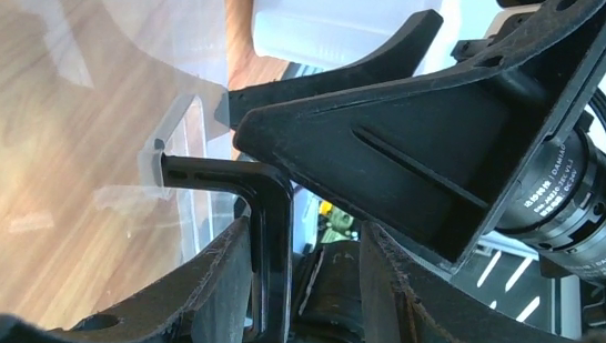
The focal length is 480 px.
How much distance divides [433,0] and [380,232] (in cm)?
20.4

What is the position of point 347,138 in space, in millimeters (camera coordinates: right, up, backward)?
(14, 10, -147)

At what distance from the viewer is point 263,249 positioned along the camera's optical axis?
143 millimetres

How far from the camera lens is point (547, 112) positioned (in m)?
0.147

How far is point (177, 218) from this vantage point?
11.72 inches

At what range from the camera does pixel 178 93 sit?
0.853 ft

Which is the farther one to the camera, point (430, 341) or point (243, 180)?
point (243, 180)

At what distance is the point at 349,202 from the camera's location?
15.2 centimetres

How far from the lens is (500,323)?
2.95 inches

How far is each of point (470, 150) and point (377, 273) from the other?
0.067m

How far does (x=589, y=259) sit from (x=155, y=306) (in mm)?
208

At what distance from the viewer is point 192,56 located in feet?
0.867

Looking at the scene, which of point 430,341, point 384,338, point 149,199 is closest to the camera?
point 430,341

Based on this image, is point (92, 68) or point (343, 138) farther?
point (92, 68)

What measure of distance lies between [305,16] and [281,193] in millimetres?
206

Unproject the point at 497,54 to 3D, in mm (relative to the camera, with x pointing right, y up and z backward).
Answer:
(61, 36, -149)

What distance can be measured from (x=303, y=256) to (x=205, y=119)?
154 millimetres

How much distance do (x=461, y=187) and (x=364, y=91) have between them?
0.046 m

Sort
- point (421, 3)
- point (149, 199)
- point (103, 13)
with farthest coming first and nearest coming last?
point (421, 3) > point (149, 199) > point (103, 13)

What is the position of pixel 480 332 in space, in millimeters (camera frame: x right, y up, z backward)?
(26, -23, -69)

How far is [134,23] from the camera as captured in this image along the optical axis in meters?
0.207

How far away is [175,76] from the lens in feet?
0.832

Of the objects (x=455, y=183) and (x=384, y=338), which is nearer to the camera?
(x=384, y=338)
